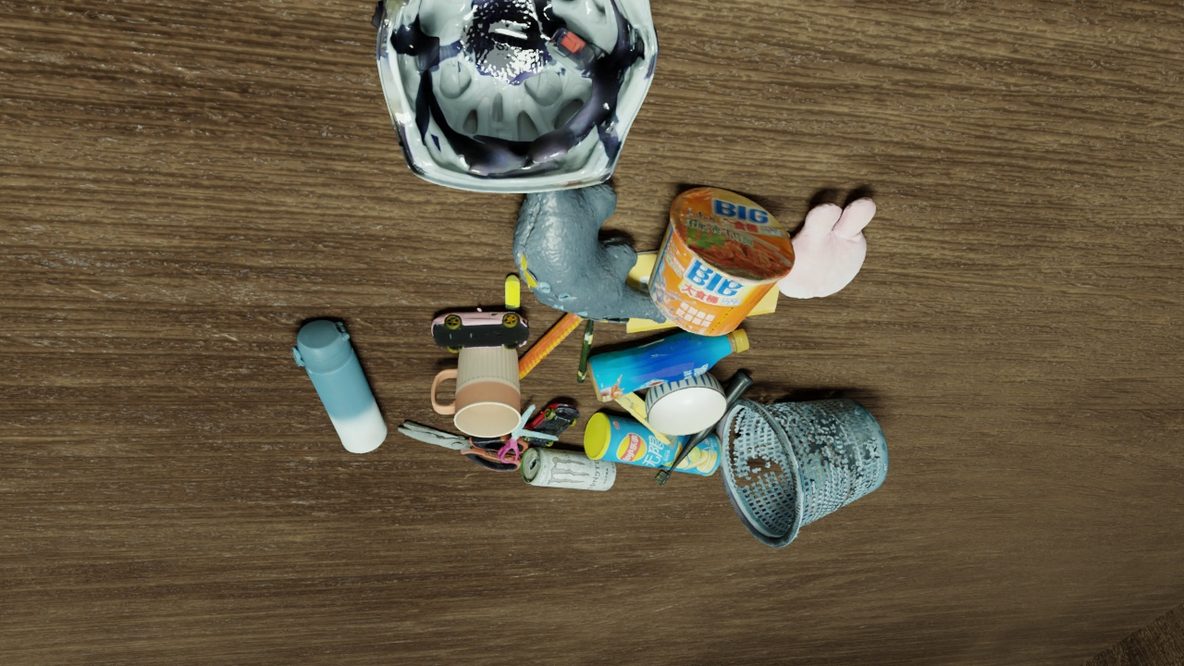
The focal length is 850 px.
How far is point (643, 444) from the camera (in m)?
1.27
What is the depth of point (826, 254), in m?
1.02
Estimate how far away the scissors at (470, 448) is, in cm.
127.3
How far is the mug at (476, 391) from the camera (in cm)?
110.0
